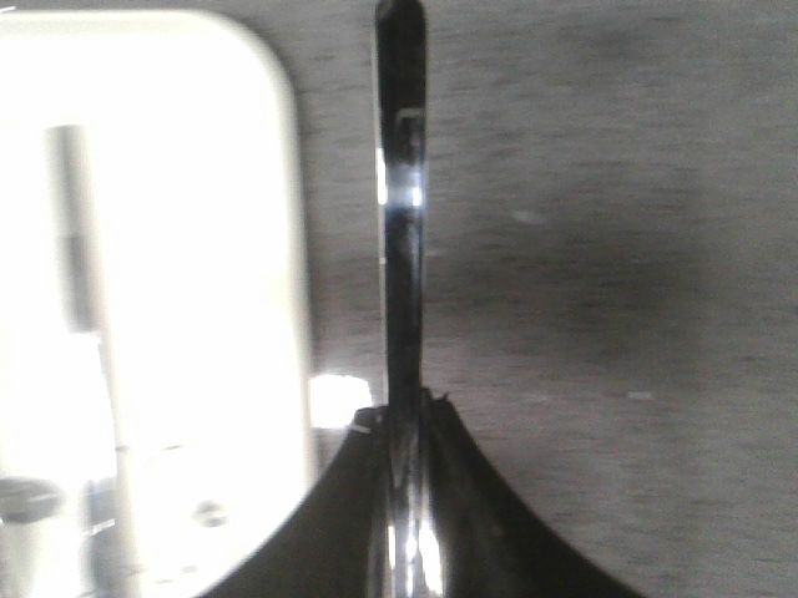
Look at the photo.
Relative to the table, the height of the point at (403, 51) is 162 mm.
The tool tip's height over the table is 119 mm.
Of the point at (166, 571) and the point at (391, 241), the point at (166, 571) is lower.
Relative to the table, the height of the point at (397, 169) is 153 mm.
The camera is 234 mm above the table.
